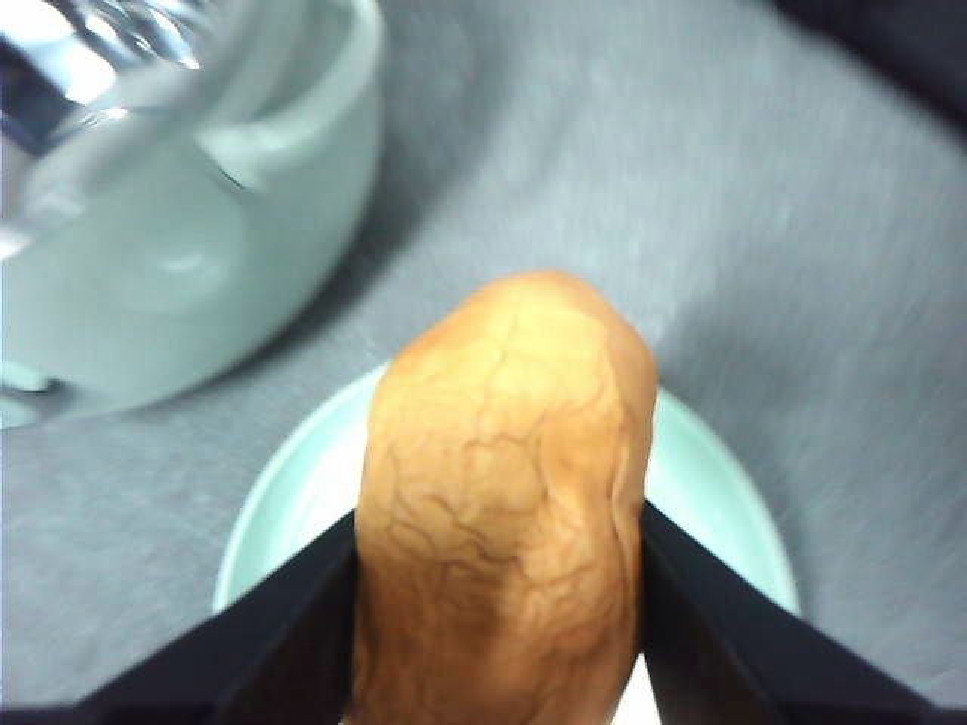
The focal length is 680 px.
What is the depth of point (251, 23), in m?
0.195
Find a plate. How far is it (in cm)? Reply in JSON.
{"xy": [307, 487], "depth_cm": 26.9}
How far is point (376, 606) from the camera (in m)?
0.095
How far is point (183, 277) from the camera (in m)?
0.221
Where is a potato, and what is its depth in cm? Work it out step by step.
Pixel: (502, 494)
Opposite edges: (362, 491), (639, 511)
Size in the image = sqrt((639 - 362)^2 + (511 - 491)^2) = 278 px
Physical size: about 4.0 cm
Depth = focal length * physical size / size in the image = 680 * 4.0 / 278 = 9.8 cm
